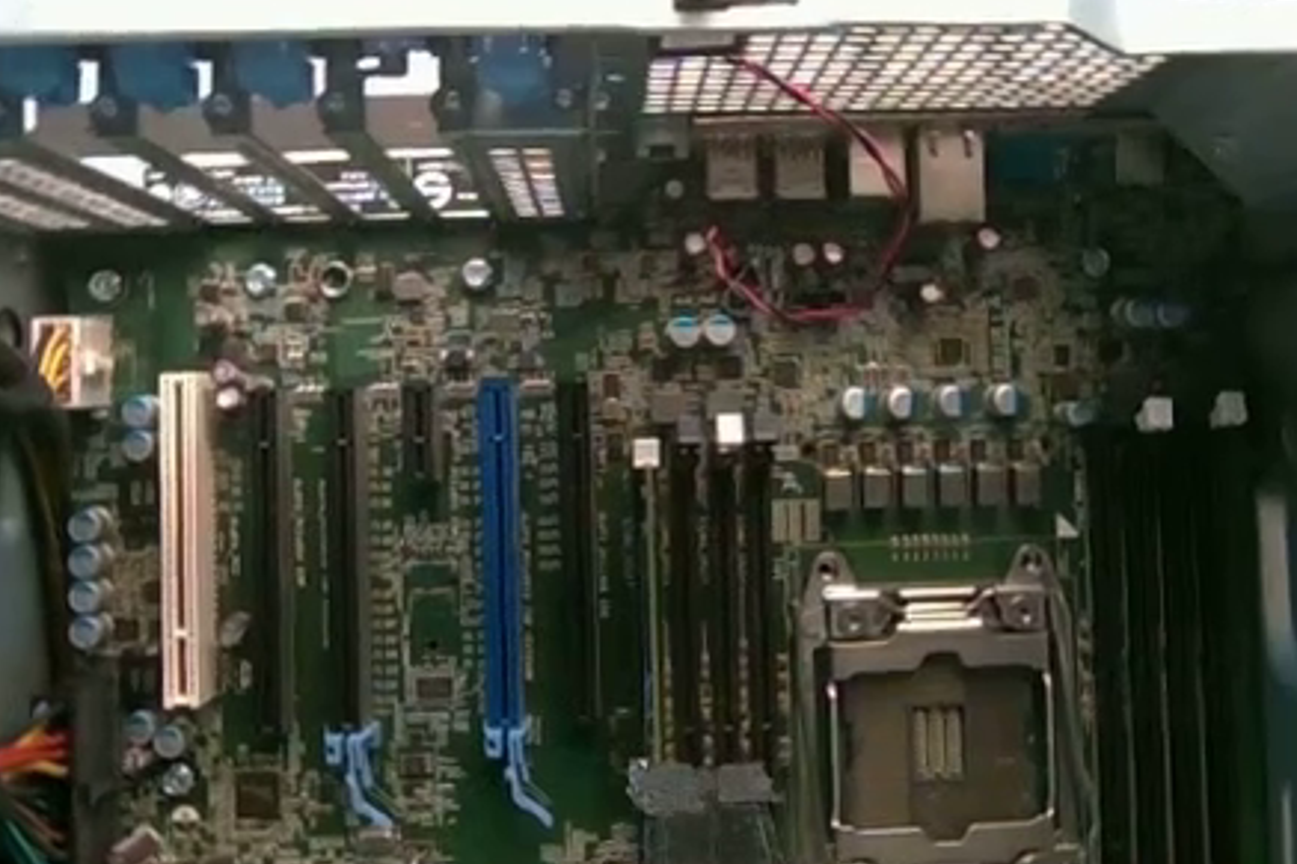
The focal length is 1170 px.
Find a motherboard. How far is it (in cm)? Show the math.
Position in the image: (488, 538)
Endpoints: (74, 629), (1088, 509)
Span in the image = √((1088 - 74)² + (629 - 509)²) = 1021 px
Real span ≈ 27.4 cm
Depth = focal length × real span / span in the image = 1170 × 27.4 / 1021 = 31.4 cm
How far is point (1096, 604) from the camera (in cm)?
32.1
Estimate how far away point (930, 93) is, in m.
0.275
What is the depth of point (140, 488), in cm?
31.0
